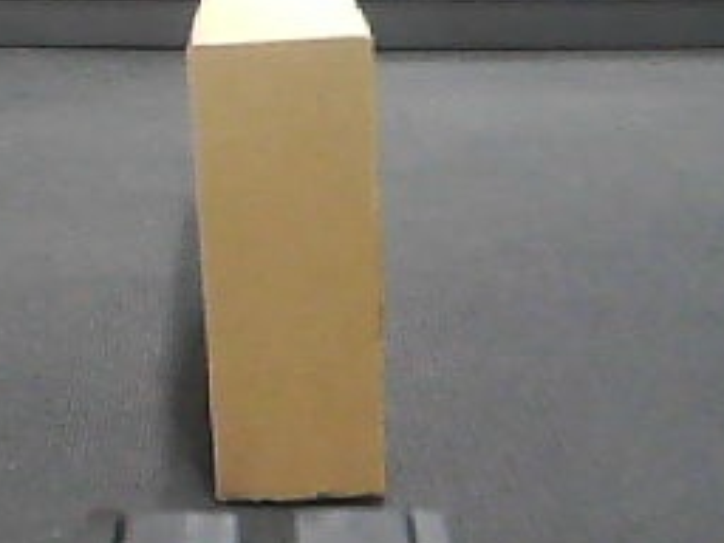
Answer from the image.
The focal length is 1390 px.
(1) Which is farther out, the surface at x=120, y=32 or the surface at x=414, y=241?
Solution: the surface at x=120, y=32
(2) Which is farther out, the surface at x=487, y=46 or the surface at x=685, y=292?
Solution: the surface at x=487, y=46
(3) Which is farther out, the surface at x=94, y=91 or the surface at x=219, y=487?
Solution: the surface at x=94, y=91
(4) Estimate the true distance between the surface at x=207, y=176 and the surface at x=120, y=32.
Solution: 0.689 m
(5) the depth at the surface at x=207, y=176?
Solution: 0.402 m
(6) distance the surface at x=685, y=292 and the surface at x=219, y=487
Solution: 0.271 m
